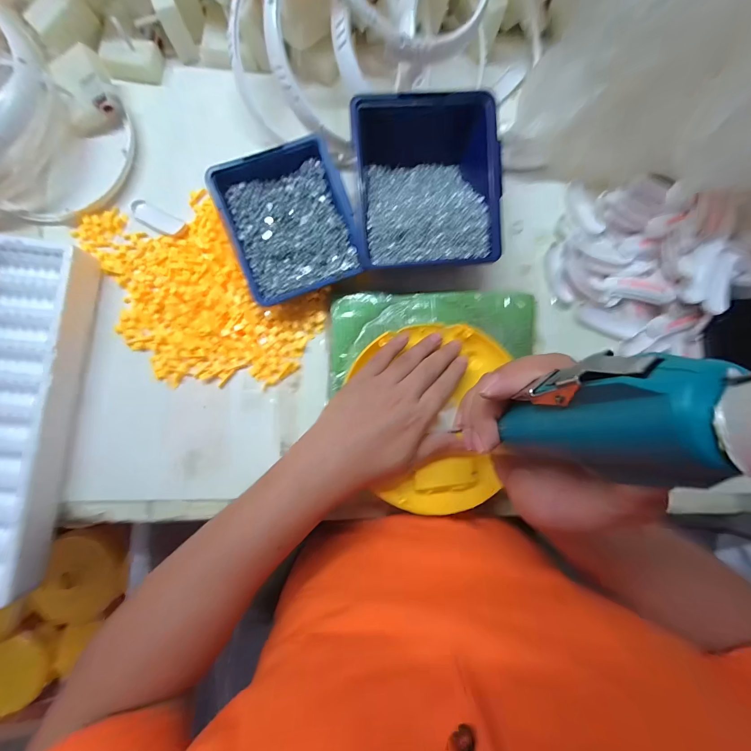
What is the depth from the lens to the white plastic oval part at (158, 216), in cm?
35.8
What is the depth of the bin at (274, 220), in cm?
33.6
